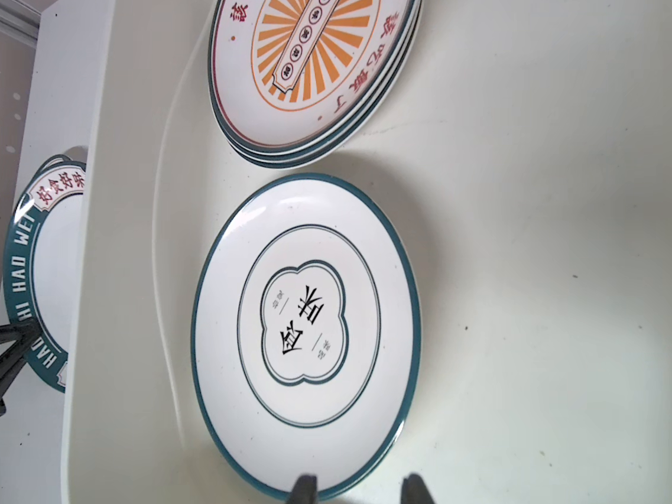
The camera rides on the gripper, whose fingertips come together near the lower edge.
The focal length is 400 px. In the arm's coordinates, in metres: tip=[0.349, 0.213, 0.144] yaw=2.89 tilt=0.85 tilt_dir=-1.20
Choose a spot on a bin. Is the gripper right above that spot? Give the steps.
Bin: pixel (591, 225)
Where the gripper would land: (493, 416)
Gap right in the image ~ 0.050 m
Gap up in the image ~ 0.082 m
Image right, in the arm's axes = (cos(yaw), sin(yaw)) = (cos(2.89), sin(2.89)) = (-0.969, 0.249)
Image up, in the arm's axes = (-sin(yaw), cos(yaw)) = (-0.249, -0.969)
Move = gap right * image right + gap up * image up = 0.050 * (-0.969, 0.249) + 0.082 * (-0.249, -0.969) = (-0.069, -0.067) m
New position = tip + move = (0.349, 0.213) + (-0.069, -0.067) = (0.280, 0.146) m
Length of the move = sqrt((-0.069)**2 + (-0.067)**2) = 0.096 m
Lined up (within 0.02 m)? 0.096 >= 0.02, so no
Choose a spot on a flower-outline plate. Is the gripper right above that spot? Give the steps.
Flower-outline plate: pixel (305, 335)
Where the gripper would land: (493, 416)
Gap right in the image ~ -0.109 m
Gap up in the image ~ 0.039 m
Image right, in the arm's axes = (cos(yaw), sin(yaw)) = (cos(2.89), sin(2.89)) = (-0.969, 0.249)
Image up, in the arm's axes = (-sin(yaw), cos(yaw)) = (-0.249, -0.969)
Move = gap right * image right + gap up * image up = -0.109 * (-0.969, 0.249) + 0.039 * (-0.249, -0.969) = (0.096, -0.065) m
New position = tip + move = (0.349, 0.213) + (0.096, -0.065) = (0.445, 0.148) m
Length of the move = sqrt(0.096**2 + (-0.065)**2) = 0.116 m
Lined up (within 0.02 m)? 0.116 >= 0.02, so no
